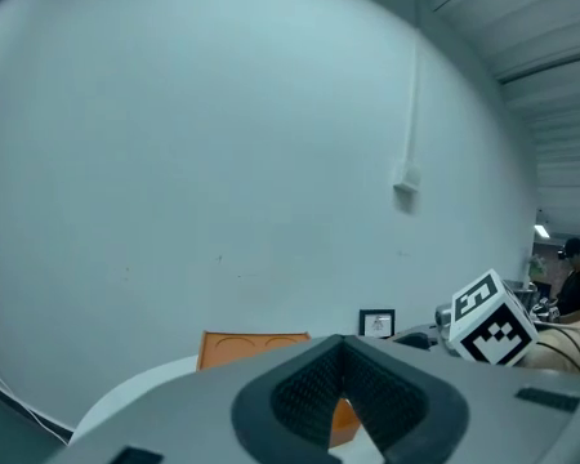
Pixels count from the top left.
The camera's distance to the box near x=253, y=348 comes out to thirty-seven centimetres.
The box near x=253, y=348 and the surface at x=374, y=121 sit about seventy-three centimetres from each other.
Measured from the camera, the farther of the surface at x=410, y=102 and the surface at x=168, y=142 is the surface at x=410, y=102.
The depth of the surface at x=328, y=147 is fifty-four centimetres.
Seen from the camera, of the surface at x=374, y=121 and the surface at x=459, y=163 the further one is the surface at x=459, y=163.
